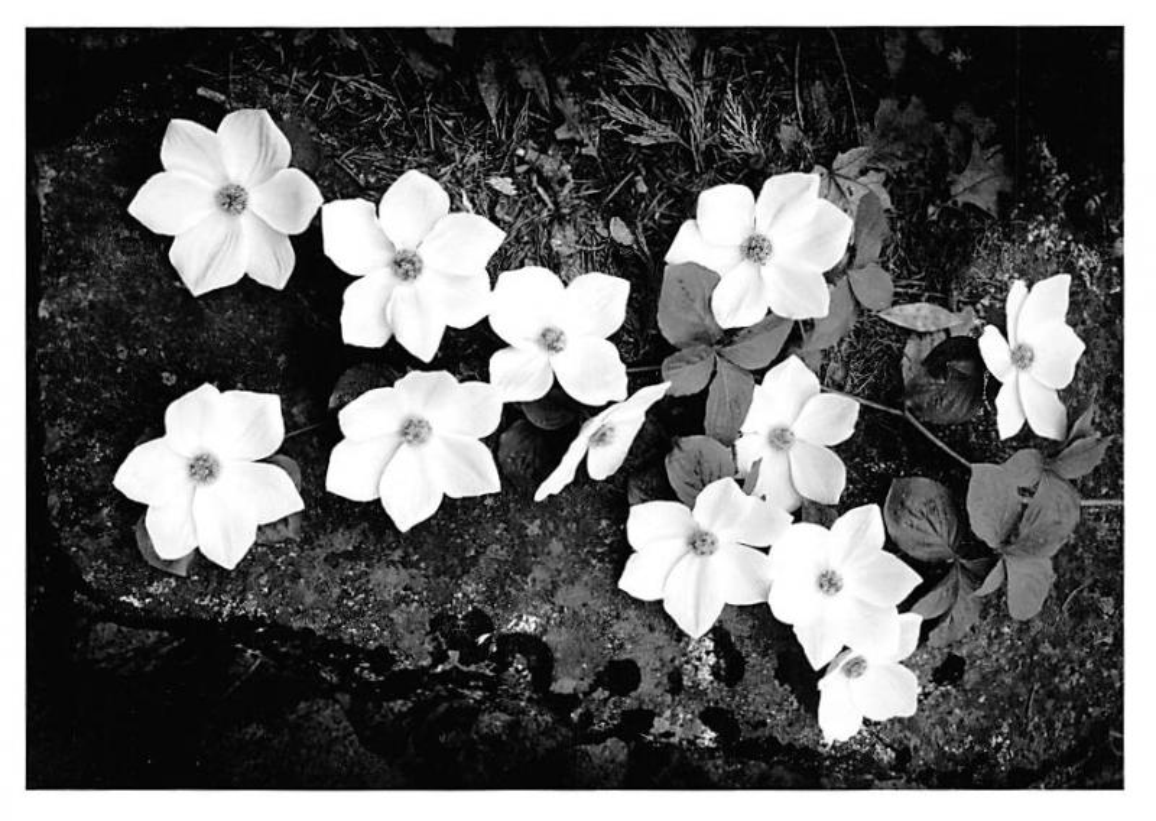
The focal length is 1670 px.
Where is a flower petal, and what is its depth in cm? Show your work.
Location: (224, 521)
Endpoints: (221, 471), (227, 568)
Apparent size = √((227 − 221)² + (568 − 471)²) = 97 px
Physical size ≈ 6.5 cm
Distance = focal length × physical size ÷ apparent size = 1670 × 6.5 ÷ 97 = 111.9 cm
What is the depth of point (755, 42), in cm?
116.1
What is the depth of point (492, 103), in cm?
113.9
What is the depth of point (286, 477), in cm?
111.4
